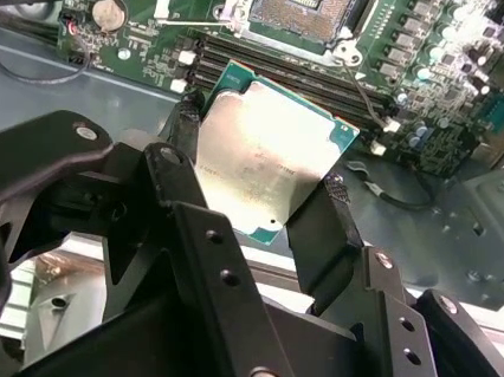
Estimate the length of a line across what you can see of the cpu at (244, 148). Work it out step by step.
Actual size ≈ 4.2 cm
Opposite edges: (202, 123), (313, 189)
Size in the image = sqrt((313 - 202)^2 + (189 - 123)^2) = 129 px
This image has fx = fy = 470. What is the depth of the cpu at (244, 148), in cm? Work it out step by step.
Distance from the camera = focal length * actual size / size in the image = 470 * 4.2 / 129 = 15.3 cm
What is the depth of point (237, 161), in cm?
14.9
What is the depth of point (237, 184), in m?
0.154
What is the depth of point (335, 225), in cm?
13.7
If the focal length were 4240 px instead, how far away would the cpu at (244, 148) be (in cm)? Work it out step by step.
Distance from the camera = focal length * actual size / size in the image = 4240 * 4.2 / 129 = 138.0 cm
